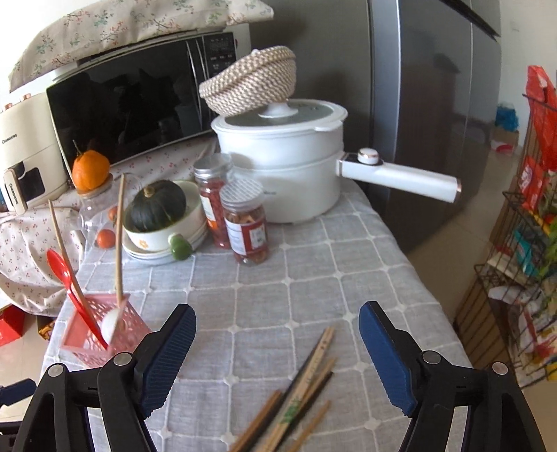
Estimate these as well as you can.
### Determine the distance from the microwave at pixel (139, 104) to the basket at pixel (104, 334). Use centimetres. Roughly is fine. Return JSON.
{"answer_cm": 49}

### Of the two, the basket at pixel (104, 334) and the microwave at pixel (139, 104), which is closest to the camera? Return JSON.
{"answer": "basket"}

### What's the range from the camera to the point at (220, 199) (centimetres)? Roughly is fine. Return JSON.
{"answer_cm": 36}

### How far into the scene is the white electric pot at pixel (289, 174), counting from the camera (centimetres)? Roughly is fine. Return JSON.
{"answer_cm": 38}

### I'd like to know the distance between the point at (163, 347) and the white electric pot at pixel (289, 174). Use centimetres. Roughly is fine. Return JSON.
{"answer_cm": 33}

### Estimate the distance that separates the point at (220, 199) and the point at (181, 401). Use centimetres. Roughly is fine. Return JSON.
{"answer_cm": 27}

